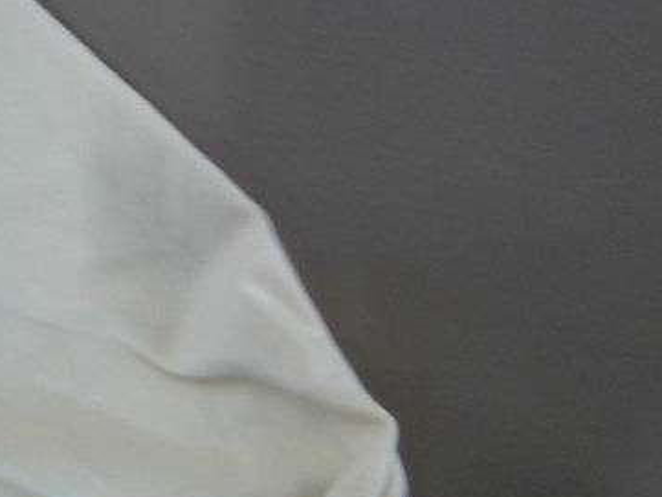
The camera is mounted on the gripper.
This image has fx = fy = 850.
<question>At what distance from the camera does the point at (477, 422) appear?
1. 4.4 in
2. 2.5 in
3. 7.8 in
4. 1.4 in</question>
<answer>3. 7.8 in</answer>
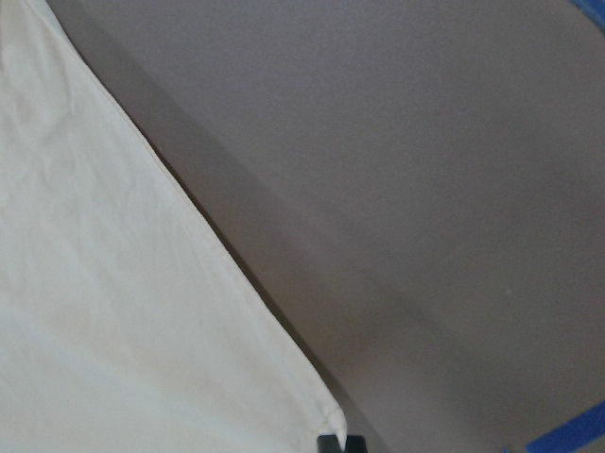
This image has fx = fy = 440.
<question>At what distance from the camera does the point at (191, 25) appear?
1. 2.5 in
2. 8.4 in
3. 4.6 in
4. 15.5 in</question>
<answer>2. 8.4 in</answer>
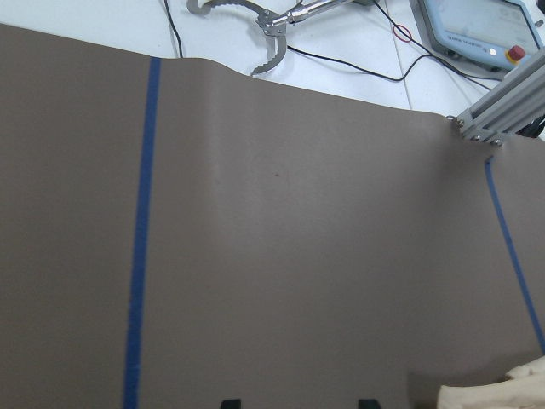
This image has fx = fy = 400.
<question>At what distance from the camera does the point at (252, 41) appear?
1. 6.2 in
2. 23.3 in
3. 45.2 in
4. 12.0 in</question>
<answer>2. 23.3 in</answer>
